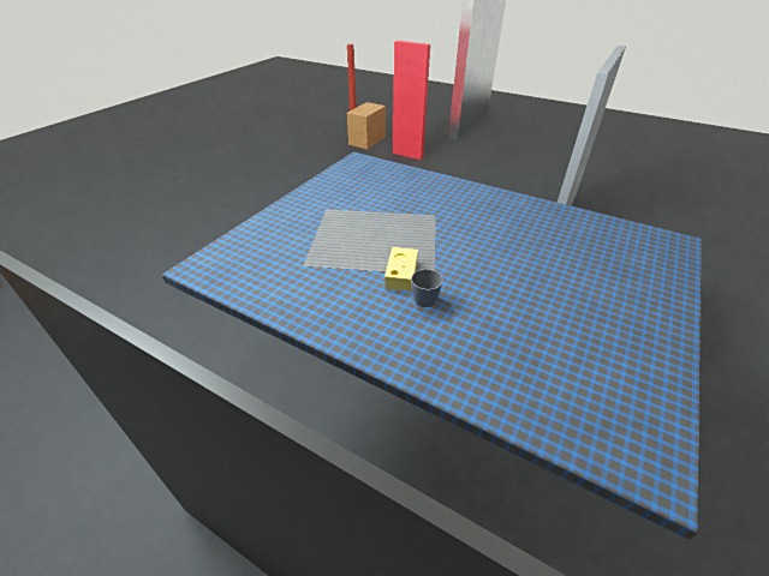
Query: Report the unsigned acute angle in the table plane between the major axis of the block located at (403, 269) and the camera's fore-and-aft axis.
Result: About 9 deg.
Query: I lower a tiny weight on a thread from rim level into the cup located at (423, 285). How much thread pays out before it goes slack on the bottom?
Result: About 5 centimeters.
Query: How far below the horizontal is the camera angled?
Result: About 41 deg.
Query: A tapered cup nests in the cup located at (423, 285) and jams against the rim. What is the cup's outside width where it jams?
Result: About 6 centimeters.
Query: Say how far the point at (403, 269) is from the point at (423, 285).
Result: About 6 centimeters.
